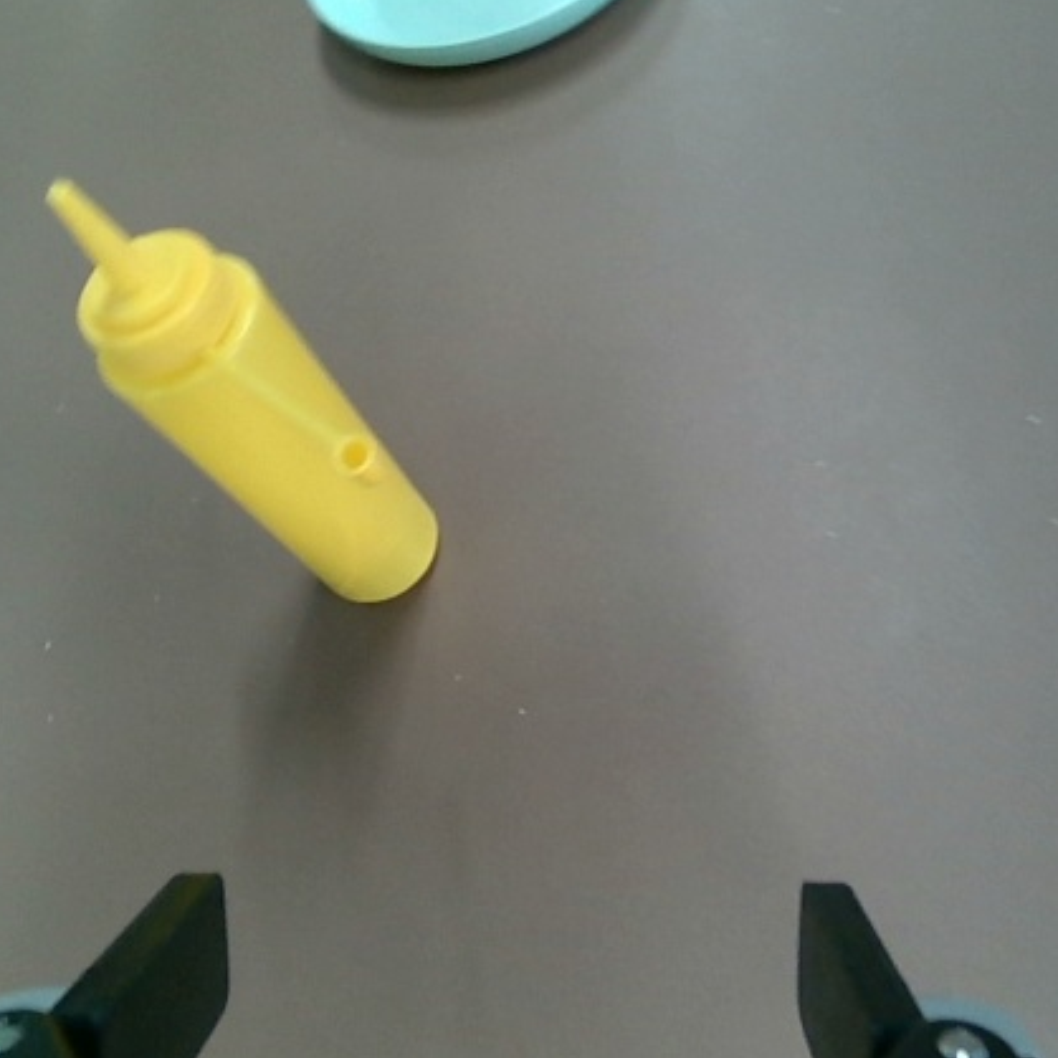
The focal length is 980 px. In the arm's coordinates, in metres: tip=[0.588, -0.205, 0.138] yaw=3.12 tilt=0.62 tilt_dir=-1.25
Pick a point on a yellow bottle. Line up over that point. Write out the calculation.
Yellow bottle: at (183, 325)
Going straight down, the gripper lands at: (658, 956)
Gap right in the picture ≈ -0.086 m
Gap up in the picture ≈ 0.135 m
Picture right, in the arm's axes = (cos(yaw), sin(yaw)) = (cos(3.12), sin(3.12)) = (-1.000, 0.022)
Picture up, in the arm's axes = (-sin(yaw), cos(yaw)) = (-0.022, -1.000)
Move = gap right × picture right + gap up × picture up = -0.086 × (-1.000, 0.022) + 0.135 × (-0.022, -1.000) = (0.083, -0.137) m
New position = tip + move = (0.588, -0.205) + (0.083, -0.137) = (0.671, -0.342) m
Distance to move = √(0.083² + (-0.137)²) = 0.160 m
Lined up to begin with (within 0.02 m)? 0.160 ≥ 0.02, so no
